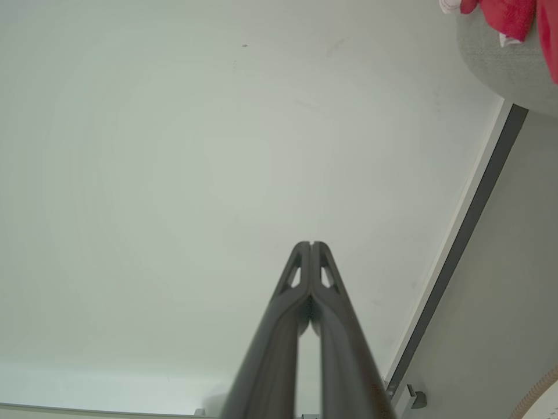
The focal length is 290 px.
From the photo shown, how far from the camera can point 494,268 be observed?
23.58 inches

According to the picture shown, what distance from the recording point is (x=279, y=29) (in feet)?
1.75

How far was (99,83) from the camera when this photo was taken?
0.59 metres

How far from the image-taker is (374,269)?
76.1 cm

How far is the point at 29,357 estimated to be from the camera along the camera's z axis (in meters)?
0.98

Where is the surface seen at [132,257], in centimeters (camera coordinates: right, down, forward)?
(-38.1, 12.7, 77.7)

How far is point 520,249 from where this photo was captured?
53.3cm

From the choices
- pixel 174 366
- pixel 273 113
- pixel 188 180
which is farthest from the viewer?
pixel 174 366

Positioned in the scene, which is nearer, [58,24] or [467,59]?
[467,59]

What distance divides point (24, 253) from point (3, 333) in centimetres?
37.6

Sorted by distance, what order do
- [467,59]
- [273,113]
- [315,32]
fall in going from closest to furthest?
[467,59], [315,32], [273,113]

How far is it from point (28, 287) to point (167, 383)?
21.69 inches

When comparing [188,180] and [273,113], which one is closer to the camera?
[273,113]

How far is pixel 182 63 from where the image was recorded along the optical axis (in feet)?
1.86

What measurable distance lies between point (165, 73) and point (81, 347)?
0.91 m

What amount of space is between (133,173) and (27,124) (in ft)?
0.72

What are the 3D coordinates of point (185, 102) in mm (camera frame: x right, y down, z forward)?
(-182, -210, 598)

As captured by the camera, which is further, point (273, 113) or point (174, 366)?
point (174, 366)

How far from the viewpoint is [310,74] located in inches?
22.08

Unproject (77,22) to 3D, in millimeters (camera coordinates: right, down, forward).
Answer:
(-356, -330, 547)

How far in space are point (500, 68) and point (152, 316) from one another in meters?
0.98

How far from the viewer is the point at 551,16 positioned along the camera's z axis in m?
0.11

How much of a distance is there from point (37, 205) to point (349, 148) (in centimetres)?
73.6
